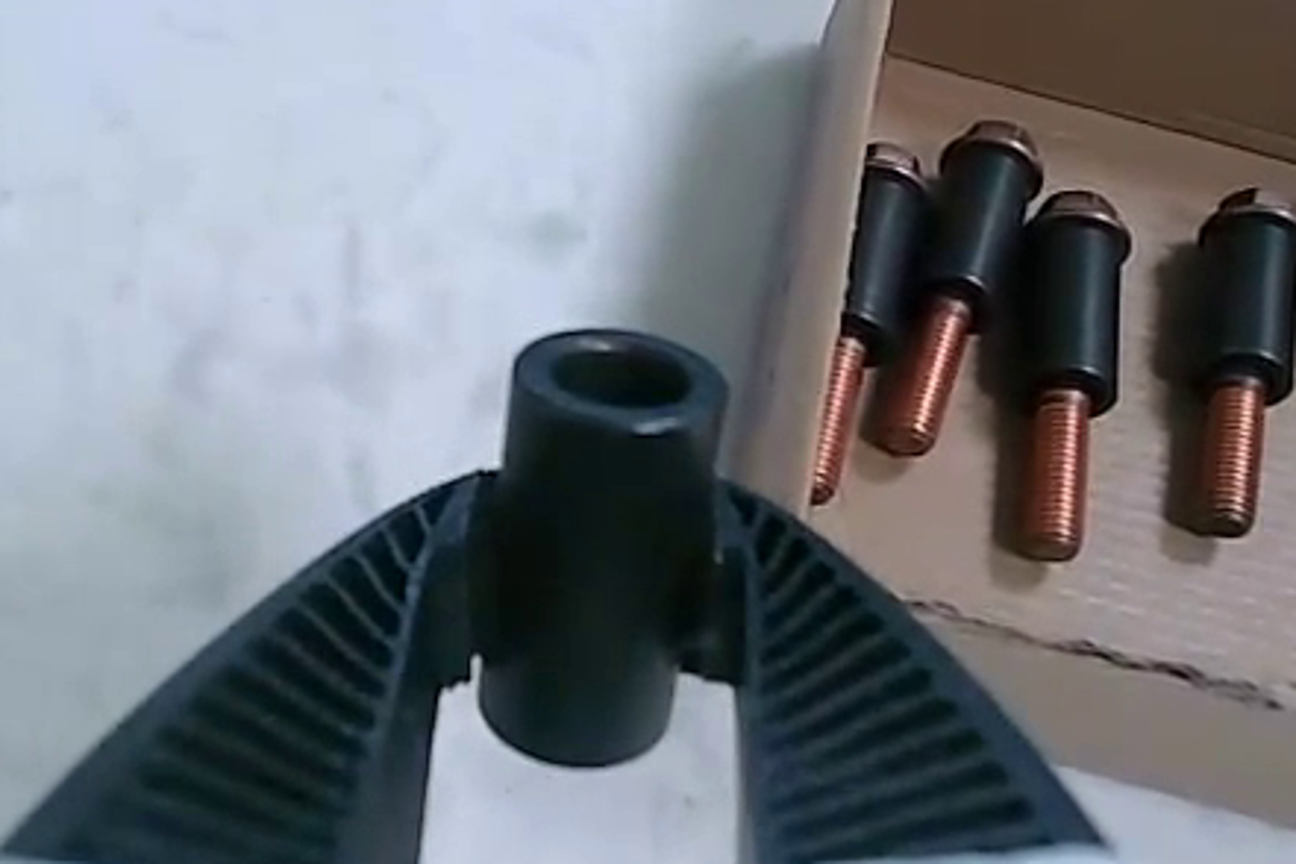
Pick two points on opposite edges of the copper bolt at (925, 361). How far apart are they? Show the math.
Actual span ≈ 3.1 cm
Endpoints: (895, 454), (947, 298)
Apparent span = √((947 − 895)² + (454 − 298)²) = 164 px
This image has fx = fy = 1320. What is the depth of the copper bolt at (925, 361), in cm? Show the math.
Depth = focal length × actual span / apparent span = 1320 × 3.1 / 164 = 25.0 cm
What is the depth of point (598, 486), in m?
0.118
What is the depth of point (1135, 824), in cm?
20.6
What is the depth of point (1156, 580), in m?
0.229
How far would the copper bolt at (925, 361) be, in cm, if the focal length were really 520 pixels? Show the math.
Depth = focal length × actual span / apparent span = 520 × 3.1 / 164 = 9.8 cm
